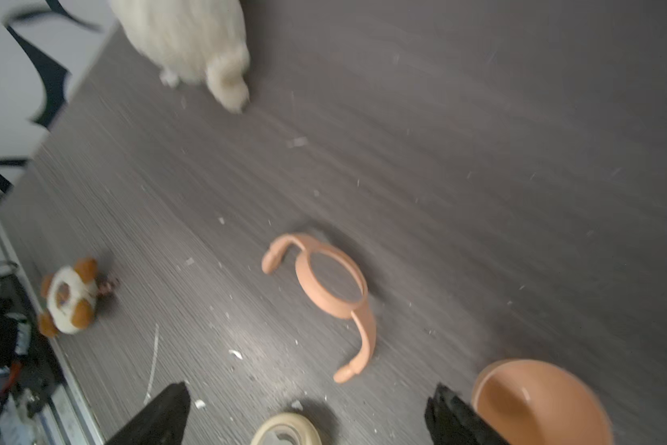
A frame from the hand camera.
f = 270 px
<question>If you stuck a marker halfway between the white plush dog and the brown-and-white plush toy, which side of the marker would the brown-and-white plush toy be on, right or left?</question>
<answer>left</answer>
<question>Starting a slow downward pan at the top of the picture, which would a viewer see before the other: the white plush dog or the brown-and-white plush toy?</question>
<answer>the white plush dog</answer>
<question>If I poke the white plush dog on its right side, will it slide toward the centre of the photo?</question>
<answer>no</answer>
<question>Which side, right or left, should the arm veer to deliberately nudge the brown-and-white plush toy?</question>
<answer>left</answer>
